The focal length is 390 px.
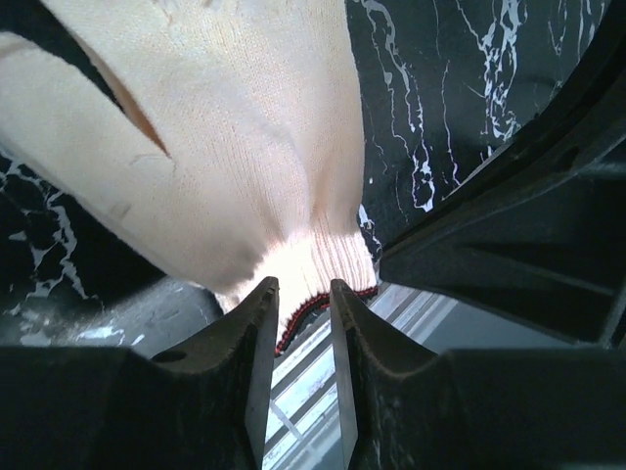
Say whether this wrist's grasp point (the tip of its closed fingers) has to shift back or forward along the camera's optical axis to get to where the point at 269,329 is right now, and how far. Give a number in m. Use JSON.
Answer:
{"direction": "back", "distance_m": 0.036}

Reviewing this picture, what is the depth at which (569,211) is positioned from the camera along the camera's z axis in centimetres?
11.9

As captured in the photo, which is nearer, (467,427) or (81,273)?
(467,427)

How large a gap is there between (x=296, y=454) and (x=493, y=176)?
20.9cm

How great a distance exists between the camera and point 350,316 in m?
0.101

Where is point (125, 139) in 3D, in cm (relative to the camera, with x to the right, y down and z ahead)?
(-6.2, -3.4, 13.2)

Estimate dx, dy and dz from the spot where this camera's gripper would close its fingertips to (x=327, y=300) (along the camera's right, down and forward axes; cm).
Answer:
(1.2, 1.3, 4.8)

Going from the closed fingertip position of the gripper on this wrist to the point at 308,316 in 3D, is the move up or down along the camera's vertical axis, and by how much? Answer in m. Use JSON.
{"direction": "down", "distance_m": 0.024}

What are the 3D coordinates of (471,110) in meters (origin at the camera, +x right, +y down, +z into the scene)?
(0.122, -0.094, 0.280)

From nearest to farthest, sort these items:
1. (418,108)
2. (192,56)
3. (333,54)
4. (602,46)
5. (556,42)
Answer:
(602,46)
(192,56)
(333,54)
(418,108)
(556,42)

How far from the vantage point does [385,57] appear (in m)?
0.217

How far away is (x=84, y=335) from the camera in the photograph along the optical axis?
0.498 ft

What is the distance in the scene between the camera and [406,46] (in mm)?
225

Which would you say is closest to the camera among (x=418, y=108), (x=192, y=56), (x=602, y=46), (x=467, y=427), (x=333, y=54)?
(x=467, y=427)

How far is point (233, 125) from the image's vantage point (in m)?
0.149

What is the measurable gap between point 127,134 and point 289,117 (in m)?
0.066

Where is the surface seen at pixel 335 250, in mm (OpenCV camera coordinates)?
(14, 6, 184)

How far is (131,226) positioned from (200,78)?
0.060m

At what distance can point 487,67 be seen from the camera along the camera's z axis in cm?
28.0

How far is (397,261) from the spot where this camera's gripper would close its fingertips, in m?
0.039

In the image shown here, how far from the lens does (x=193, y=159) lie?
145mm

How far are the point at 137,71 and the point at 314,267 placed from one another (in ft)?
0.356

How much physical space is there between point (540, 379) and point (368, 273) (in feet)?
0.534

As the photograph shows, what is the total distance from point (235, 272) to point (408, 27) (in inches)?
6.85

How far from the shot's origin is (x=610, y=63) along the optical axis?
0.359 ft

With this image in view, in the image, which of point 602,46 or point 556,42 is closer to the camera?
point 602,46

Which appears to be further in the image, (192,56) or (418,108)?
(418,108)
